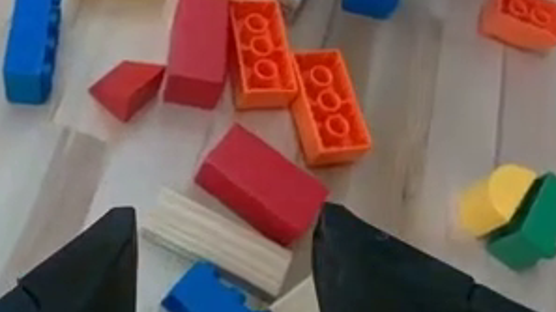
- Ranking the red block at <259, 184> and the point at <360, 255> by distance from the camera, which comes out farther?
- The red block at <259, 184>
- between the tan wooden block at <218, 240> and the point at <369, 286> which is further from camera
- The tan wooden block at <218, 240>
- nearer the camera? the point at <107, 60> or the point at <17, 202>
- The point at <17, 202>
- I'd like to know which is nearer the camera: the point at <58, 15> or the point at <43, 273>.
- The point at <43, 273>
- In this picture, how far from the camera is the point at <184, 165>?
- Approximately 0.334 meters
